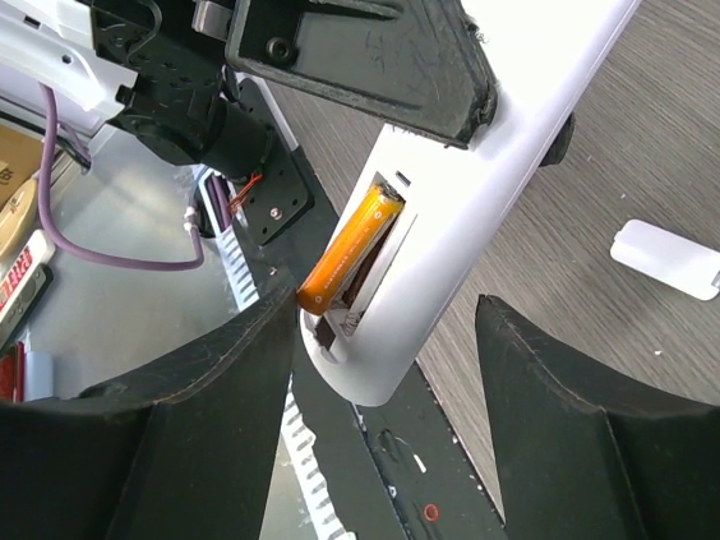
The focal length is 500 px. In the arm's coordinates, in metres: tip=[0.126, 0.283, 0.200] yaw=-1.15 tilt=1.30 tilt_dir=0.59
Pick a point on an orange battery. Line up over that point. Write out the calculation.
Orange battery: pixel (381, 206)
Going straight down, the gripper lands at: (385, 301)
Offset right in the picture ~ 0.014 m
Offset up in the picture ~ 0.018 m
Picture right, in the arm's axes = (cos(yaw), sin(yaw)) = (cos(-1.15), sin(-1.15)) = (0.408, -0.913)
Picture up, in the arm's axes = (-sin(yaw), cos(yaw)) = (0.913, 0.408)
Move = offset right * picture right + offset up * picture up = 0.014 * (0.408, -0.913) + 0.018 * (0.913, 0.408) = (0.022, -0.005) m
New position = tip + move = (0.126, 0.283) + (0.022, -0.005) = (0.148, 0.278) m
Distance to move = sqrt(0.022**2 + (-0.005)**2) = 0.023 m
Lined up before the move (within 0.02 m)? 0.023 >= 0.02, so no
